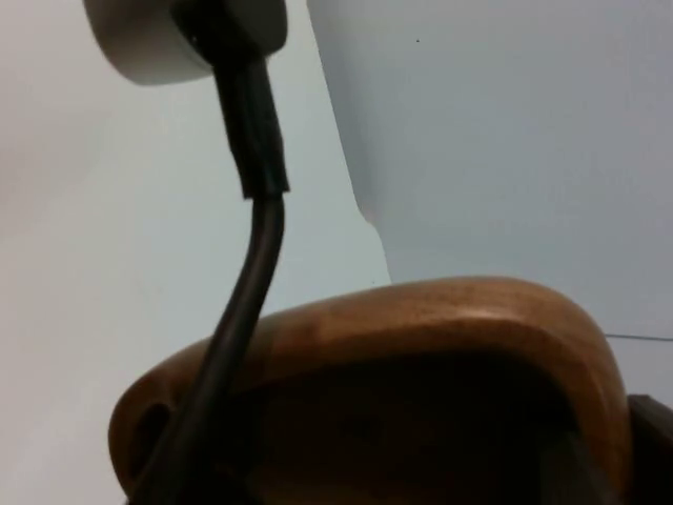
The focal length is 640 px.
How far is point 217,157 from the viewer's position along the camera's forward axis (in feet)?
1.436

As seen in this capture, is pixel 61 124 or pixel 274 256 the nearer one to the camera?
pixel 274 256

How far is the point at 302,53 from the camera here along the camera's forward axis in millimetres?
529

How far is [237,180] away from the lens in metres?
0.456

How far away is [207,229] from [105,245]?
85mm

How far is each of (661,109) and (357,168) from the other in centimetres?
27.1

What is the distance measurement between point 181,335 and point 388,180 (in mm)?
290

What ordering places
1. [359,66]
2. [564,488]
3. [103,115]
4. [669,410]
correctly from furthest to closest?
[359,66] > [103,115] > [669,410] > [564,488]

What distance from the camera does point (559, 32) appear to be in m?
0.475

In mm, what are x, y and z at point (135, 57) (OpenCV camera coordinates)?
(-31, -33, 99)

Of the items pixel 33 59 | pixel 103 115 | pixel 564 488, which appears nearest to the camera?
pixel 564 488

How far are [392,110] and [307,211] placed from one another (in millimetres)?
127

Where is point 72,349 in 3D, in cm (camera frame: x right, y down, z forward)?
(-13.8, 4.1, 33.9)

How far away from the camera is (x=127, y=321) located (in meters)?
0.371

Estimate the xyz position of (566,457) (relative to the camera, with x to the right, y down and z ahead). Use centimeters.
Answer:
(3.3, 2.7, 9.2)

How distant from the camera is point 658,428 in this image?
0.103 meters

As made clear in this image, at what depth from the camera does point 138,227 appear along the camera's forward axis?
14.85 inches

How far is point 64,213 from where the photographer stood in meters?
0.334

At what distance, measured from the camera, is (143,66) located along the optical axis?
10.0 cm

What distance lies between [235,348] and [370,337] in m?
0.021

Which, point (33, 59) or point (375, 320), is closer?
point (375, 320)

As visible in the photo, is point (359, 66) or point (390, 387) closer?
point (390, 387)

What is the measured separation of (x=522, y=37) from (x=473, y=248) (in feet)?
0.655
